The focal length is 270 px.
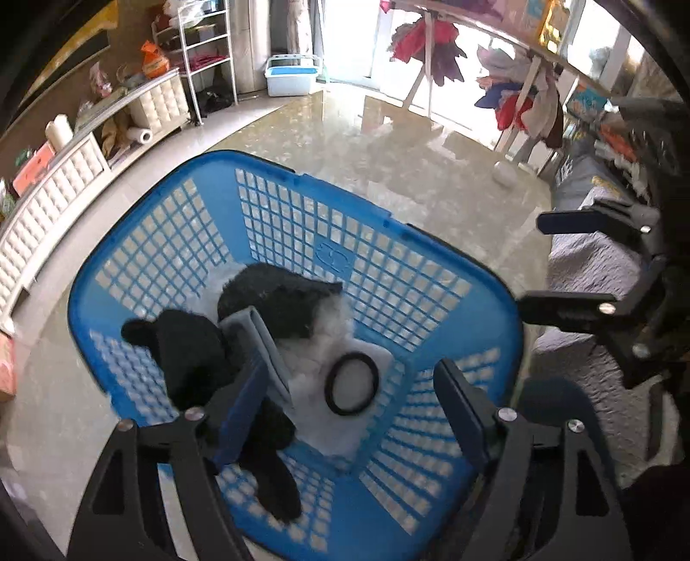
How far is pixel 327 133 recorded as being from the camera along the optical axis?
0.415 m

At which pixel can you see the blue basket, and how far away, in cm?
(388, 276), 17.3 cm

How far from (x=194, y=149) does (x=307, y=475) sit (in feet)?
4.799

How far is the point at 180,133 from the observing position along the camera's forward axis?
1.138 m

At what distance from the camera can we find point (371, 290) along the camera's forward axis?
0.631ft

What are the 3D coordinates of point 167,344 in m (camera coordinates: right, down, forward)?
(-0.102, 0.031, 0.121)

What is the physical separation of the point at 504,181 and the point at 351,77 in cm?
173.2

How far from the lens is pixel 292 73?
49.11 inches

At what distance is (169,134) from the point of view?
1130mm

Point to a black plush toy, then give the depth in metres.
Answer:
(194, 358), 0.119 metres

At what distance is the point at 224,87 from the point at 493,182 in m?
1.746

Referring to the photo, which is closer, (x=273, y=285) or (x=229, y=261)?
(x=273, y=285)

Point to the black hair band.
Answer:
(351, 383)

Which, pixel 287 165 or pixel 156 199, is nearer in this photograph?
pixel 156 199

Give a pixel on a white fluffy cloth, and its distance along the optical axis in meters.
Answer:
(323, 415), 0.170 meters

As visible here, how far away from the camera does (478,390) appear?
0.084 meters

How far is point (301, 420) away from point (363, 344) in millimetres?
71

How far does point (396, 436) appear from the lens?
0.605ft

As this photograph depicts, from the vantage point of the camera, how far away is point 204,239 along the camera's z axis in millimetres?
214

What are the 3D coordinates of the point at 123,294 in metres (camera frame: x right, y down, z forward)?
(-0.177, 0.005, 0.152)

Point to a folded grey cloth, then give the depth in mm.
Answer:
(259, 340), 155 mm

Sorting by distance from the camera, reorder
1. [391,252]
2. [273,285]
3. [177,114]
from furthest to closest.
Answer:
[177,114]
[273,285]
[391,252]
